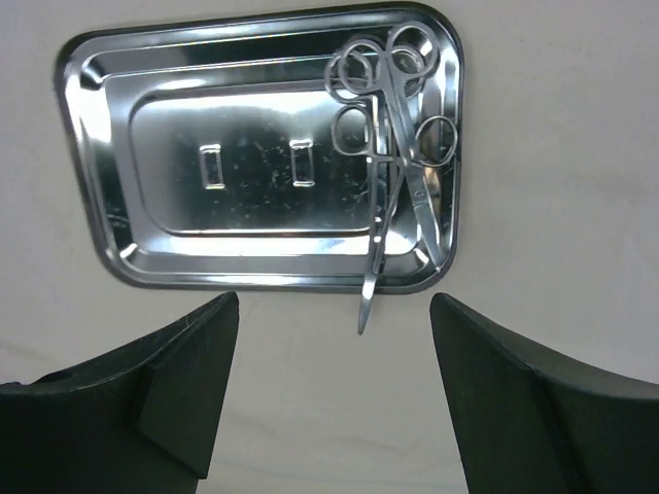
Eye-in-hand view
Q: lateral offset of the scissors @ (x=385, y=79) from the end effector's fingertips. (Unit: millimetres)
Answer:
right 28mm
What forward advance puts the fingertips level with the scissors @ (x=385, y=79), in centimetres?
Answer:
approx. 13.5cm
